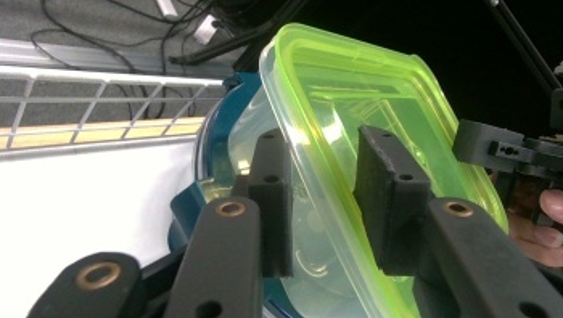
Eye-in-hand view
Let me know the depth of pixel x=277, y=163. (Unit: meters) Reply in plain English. 0.09 m or so.
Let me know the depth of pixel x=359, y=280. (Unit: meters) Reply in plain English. 0.10 m or so.
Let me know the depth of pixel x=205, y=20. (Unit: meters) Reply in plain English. 1.75 m or so.
